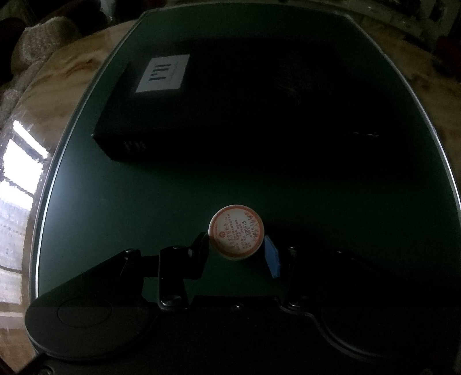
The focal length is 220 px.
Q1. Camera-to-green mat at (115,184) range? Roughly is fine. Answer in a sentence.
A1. From where the picture was taken, the green mat at (115,184) is about 0.20 metres away.

